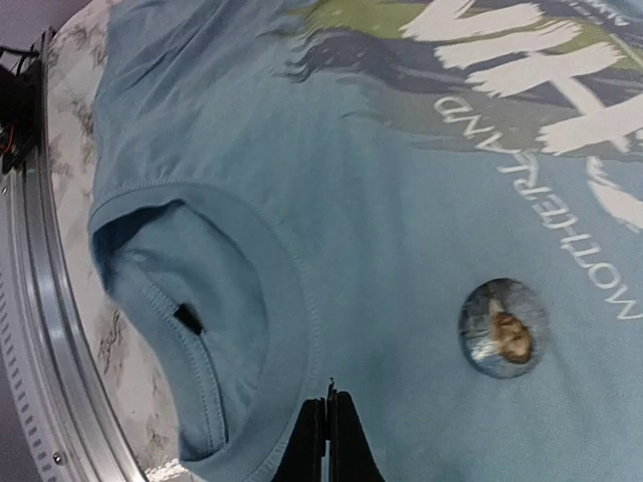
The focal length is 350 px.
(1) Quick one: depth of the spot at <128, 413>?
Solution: It's roughly 6.6 in from the lens.
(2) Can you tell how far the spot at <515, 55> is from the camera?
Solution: It's 6.5 in away.
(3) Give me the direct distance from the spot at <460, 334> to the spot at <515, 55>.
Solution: Best guess: 6.6 in.
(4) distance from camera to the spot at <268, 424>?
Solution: Roughly 5.5 in.
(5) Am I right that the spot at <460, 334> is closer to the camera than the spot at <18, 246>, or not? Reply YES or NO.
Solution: YES.
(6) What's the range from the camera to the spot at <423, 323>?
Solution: Roughly 5.6 in.
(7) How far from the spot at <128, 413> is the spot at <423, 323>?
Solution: roughly 6.8 in
